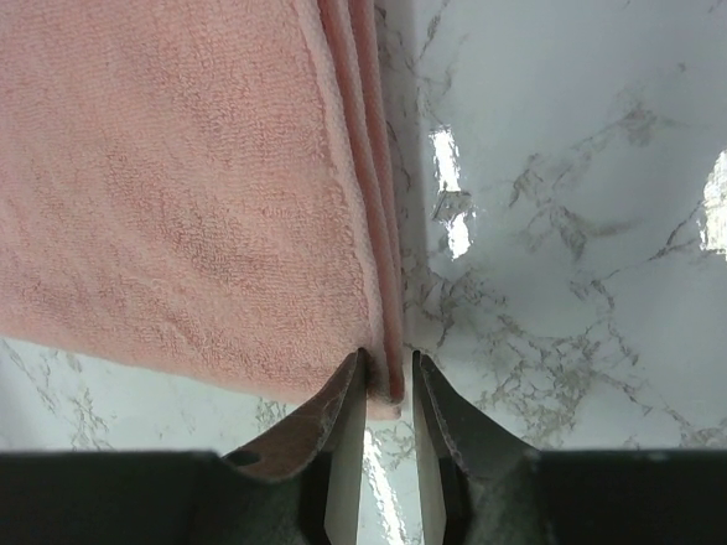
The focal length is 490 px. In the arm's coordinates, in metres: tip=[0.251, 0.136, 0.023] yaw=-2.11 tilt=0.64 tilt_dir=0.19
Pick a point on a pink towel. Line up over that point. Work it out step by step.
Pink towel: at (200, 219)
Where the gripper would land: (394, 359)
Error right in the image ~ -0.075 m
Error up in the image ~ 0.036 m
Image right, in the arm's axes = (cos(yaw), sin(yaw)) = (cos(-2.11), sin(-2.11)) = (-0.513, -0.858)
Image up, in the arm's axes = (-sin(yaw), cos(yaw)) = (0.858, -0.513)
Move = error right * image right + error up * image up = -0.075 * (-0.513, -0.858) + 0.036 * (0.858, -0.513) = (0.069, 0.046) m
Goal = tip + move = (0.251, 0.136) + (0.069, 0.046) = (0.320, 0.182) m
Length of the move = sqrt(0.069**2 + 0.046**2) = 0.083 m
Lined up to begin with (within 0.02 m)? 0.083 >= 0.02, so no
